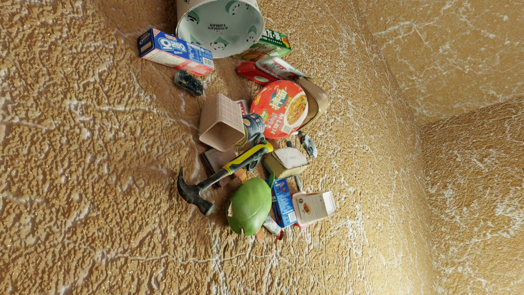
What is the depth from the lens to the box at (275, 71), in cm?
121.4
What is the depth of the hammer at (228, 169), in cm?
91.9
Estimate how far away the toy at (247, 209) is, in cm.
97.6
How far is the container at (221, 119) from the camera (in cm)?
96.4
